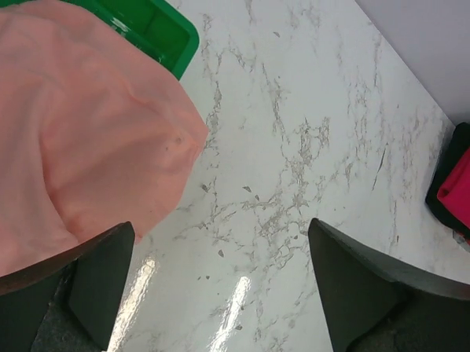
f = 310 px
Measuring x from the photo's centre, increasing to the left, is the green tray at x=152, y=27's horizontal error positive or negative?
Positive.
To centre the green tray at x=152, y=27 in the photo, should the camera be panned right or left?
Left.
